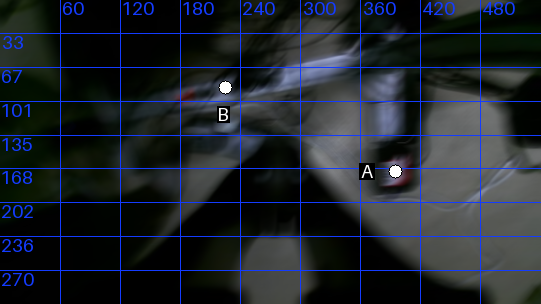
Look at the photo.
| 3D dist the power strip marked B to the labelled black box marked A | 50.4 cm. |
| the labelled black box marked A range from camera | 61.6 cm. |
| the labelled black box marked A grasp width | 10.6 cm. |
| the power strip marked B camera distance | 58.8 cm. |
